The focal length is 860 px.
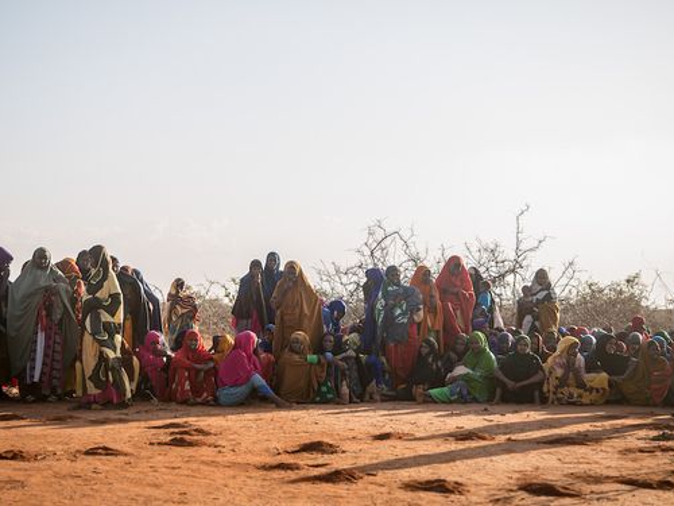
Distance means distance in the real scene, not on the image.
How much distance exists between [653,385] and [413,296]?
3.25 meters

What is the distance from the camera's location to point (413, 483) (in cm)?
564

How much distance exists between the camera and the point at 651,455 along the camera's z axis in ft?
22.8

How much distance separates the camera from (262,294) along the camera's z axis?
12.2m

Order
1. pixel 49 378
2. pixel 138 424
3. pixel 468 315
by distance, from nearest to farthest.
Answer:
pixel 138 424 → pixel 49 378 → pixel 468 315

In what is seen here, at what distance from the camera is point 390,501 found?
5.18 meters

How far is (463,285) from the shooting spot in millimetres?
12361

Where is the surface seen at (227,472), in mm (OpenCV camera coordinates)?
(-770, 1541, 6002)

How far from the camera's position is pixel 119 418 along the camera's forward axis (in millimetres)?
8768

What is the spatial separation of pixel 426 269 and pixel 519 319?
2142 millimetres

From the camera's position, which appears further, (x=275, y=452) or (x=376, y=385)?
(x=376, y=385)

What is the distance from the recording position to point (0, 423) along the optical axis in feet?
27.4

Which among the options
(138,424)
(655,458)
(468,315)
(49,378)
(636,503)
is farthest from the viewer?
(468,315)

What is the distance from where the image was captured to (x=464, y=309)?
483 inches

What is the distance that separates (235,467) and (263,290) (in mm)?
6154

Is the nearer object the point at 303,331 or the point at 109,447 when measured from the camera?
the point at 109,447

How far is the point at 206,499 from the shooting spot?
16.9 ft

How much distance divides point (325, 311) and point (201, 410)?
8.84 ft

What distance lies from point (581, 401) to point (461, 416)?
2.30m

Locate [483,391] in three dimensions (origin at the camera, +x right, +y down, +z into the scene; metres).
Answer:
(1.87, 1.77, 10.89)

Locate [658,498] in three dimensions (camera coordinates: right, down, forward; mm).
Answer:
(2025, 1545, 5371)

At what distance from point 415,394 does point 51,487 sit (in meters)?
6.16
